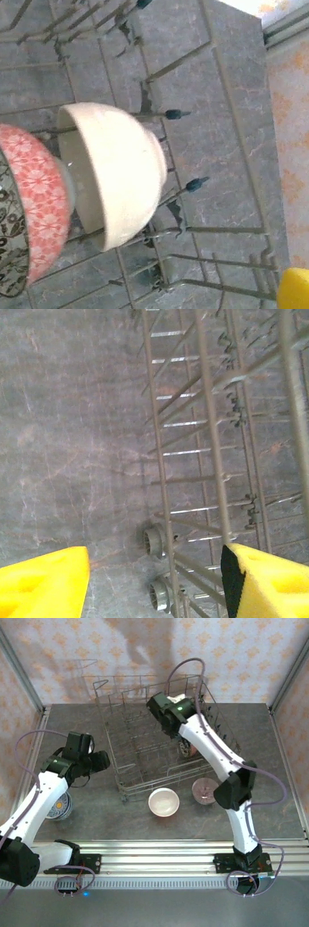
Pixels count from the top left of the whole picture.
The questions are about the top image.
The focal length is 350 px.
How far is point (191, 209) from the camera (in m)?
0.432
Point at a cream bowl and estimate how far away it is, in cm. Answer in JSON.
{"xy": [122, 170], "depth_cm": 23.0}
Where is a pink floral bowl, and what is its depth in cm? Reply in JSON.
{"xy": [24, 210], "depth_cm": 18.2}
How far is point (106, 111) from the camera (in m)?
0.249
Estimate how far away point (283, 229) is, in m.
0.519
